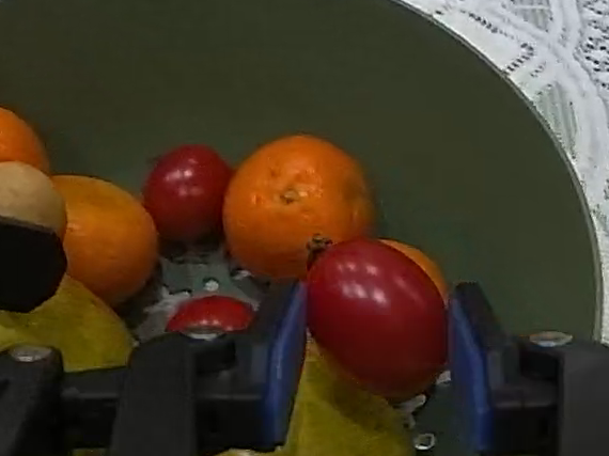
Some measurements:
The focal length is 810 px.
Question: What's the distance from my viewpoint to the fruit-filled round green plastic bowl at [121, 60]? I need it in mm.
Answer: 247 millimeters

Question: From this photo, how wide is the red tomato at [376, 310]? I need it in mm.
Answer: 32 millimeters

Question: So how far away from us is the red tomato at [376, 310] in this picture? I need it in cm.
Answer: 14 centimeters

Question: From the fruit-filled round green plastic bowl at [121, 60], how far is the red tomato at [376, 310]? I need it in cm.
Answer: 14 centimeters

